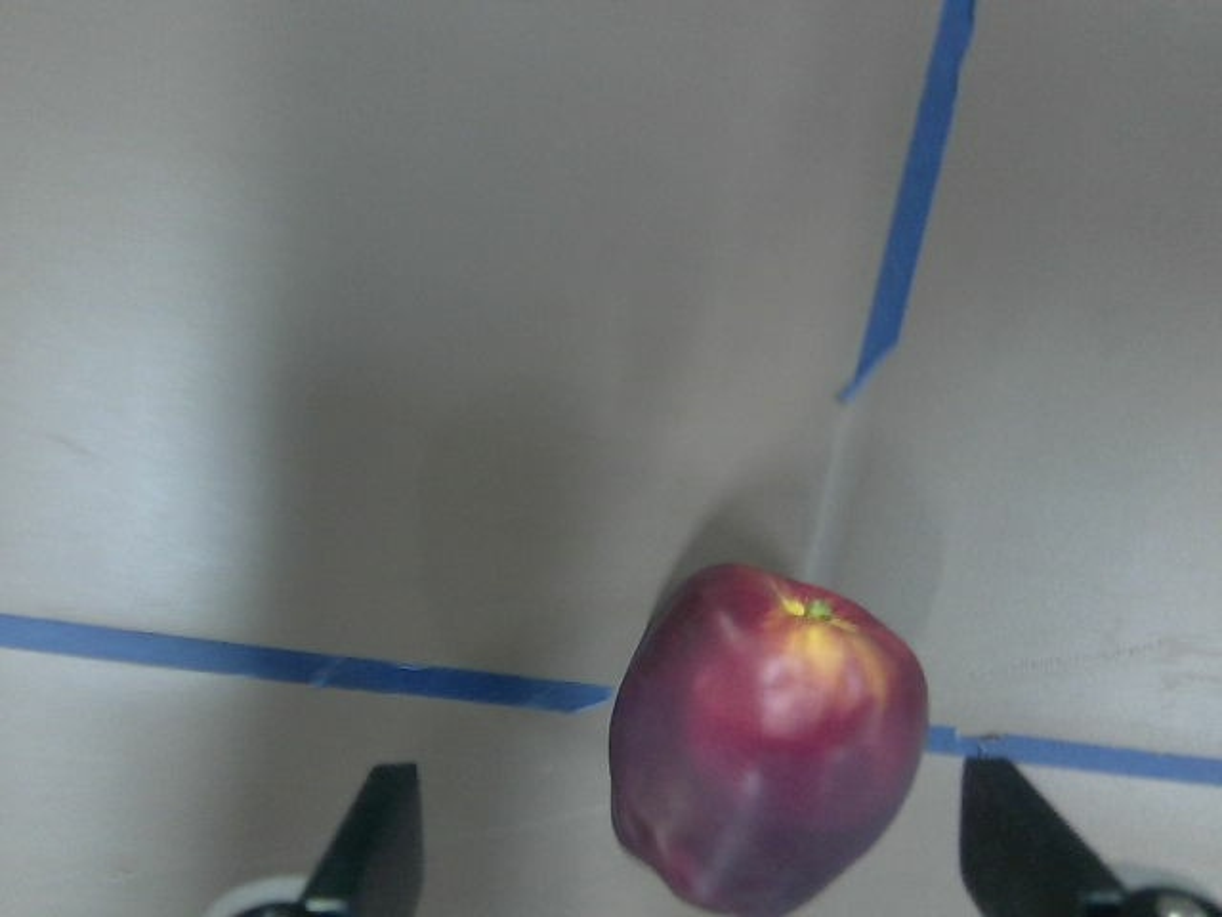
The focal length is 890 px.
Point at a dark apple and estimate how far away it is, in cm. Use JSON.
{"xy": [770, 717], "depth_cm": 21.4}
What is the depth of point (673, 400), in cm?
24.6
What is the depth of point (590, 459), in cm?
24.8
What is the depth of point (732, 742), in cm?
21.6
